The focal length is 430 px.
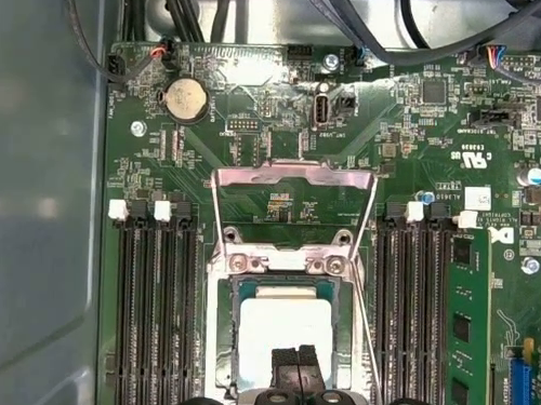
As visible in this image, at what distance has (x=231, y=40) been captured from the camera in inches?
8.93

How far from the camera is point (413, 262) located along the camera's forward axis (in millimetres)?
206

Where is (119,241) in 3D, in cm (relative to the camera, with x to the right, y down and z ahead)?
(-7.2, 1.9, 20.6)

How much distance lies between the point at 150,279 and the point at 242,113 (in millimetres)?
92

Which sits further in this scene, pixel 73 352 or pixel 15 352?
pixel 73 352

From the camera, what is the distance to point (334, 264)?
20.6 centimetres

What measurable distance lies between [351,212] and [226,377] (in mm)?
100

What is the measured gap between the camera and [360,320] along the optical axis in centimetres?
20.7

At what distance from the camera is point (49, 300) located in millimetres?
165

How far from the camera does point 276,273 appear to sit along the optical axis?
0.207 m

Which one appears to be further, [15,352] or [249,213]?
[249,213]

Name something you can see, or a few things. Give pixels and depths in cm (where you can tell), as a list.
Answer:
- cover (294, 176)
- cpu (278, 322): 20.1 cm
- green board (251, 133): 21.1 cm

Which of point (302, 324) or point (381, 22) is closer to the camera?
point (302, 324)

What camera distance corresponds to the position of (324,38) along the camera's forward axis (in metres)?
0.226

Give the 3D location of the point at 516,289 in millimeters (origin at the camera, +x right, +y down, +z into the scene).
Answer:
(121, 43, 211)

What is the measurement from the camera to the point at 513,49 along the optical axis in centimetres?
22.5

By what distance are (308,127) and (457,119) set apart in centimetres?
7.4

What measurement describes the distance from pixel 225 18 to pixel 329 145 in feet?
0.294
